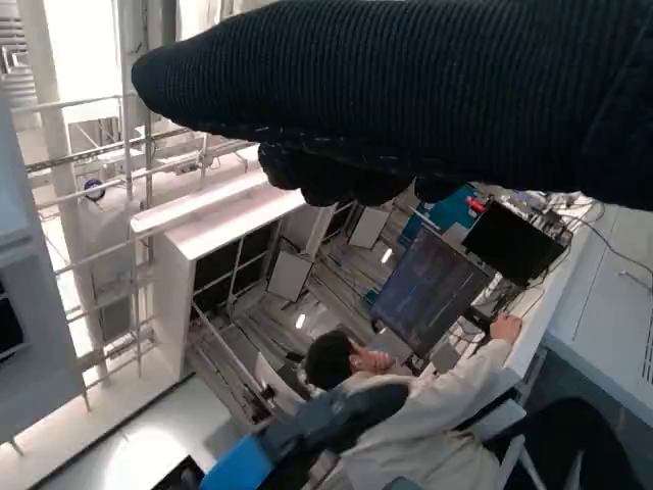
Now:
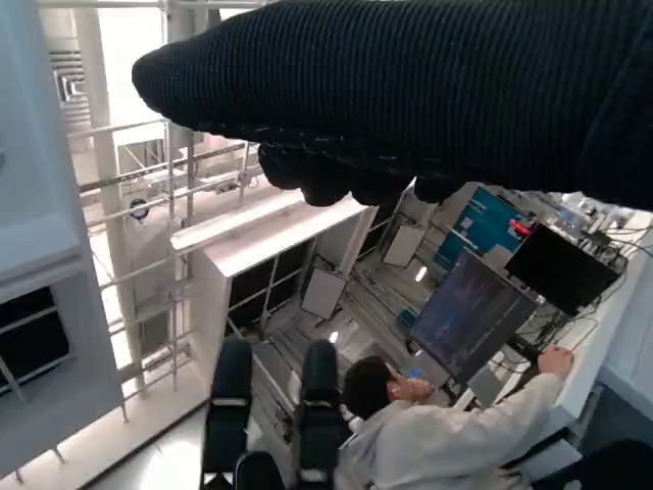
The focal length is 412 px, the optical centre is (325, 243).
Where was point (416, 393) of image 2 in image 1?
[377, 364]
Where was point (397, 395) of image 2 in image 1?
[359, 367]
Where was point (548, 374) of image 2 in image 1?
[498, 340]
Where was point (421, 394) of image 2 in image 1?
[382, 365]
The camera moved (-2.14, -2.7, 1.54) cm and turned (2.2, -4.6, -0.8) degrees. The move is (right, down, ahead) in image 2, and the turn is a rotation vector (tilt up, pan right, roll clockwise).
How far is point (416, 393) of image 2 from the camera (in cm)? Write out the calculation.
In image 1: (377, 364)
Lens distortion: small
Corrected for the turn = (377, 364) rotated by (-2.2, 4.6, 0.8) degrees = (410, 384)
Disparity in y = 384 - 393 = -9 px, too small to triangulate
Depth: about 149.9 cm
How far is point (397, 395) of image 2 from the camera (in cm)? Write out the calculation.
In image 1: (359, 367)
Lens distortion: small
Corrected for the turn = (359, 367) rotated by (-2.2, 4.6, 0.8) degrees = (391, 386)
Disparity in y = 386 - 395 = -9 px, too small to triangulate
Depth: about 143.4 cm
